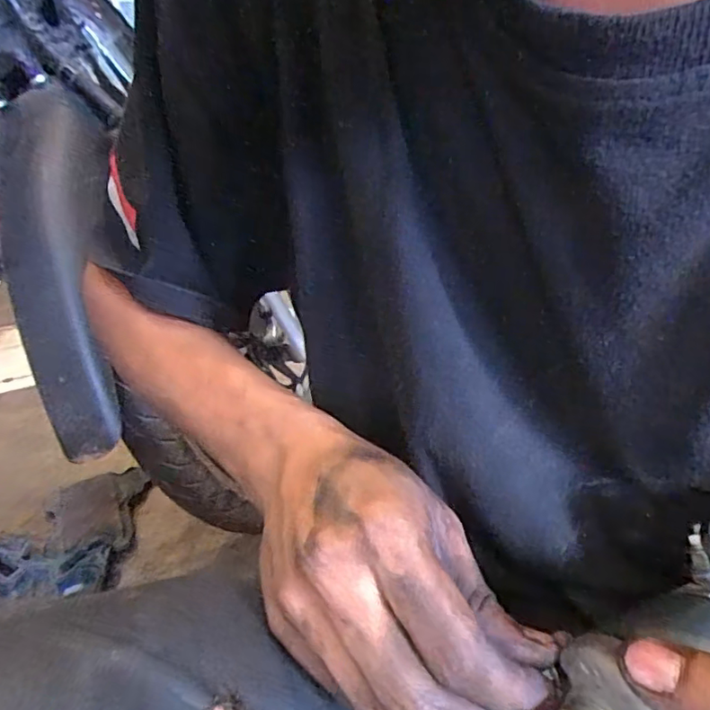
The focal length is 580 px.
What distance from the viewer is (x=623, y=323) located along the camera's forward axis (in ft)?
0.62

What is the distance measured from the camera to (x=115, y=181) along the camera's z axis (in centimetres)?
33.5

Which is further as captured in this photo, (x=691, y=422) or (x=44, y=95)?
(x=44, y=95)

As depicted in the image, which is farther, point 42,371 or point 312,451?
point 42,371

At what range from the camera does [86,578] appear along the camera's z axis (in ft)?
2.57

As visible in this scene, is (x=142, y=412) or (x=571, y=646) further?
(x=142, y=412)

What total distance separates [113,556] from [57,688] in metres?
0.71

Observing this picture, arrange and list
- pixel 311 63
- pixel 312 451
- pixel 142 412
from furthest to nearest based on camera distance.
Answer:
1. pixel 142 412
2. pixel 312 451
3. pixel 311 63

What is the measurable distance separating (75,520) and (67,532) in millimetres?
29

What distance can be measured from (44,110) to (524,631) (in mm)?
600

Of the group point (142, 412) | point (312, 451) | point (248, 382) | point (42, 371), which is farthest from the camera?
point (142, 412)

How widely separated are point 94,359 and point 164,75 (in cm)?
33.8

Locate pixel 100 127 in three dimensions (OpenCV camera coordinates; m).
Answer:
(-0.255, -0.227, 0.578)

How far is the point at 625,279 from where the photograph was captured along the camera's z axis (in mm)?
177

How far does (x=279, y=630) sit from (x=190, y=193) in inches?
8.39

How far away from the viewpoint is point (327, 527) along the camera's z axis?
0.20 meters

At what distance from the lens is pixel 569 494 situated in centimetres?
25.7

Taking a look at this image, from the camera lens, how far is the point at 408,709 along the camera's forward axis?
0.17m

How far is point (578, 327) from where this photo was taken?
0.20m

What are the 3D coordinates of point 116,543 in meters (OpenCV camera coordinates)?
(-0.337, 0.266, 0.813)

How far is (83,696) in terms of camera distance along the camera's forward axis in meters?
0.16

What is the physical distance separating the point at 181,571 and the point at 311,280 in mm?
666

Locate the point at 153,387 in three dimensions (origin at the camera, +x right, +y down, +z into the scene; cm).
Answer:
(-11.3, 1.9, 32.5)
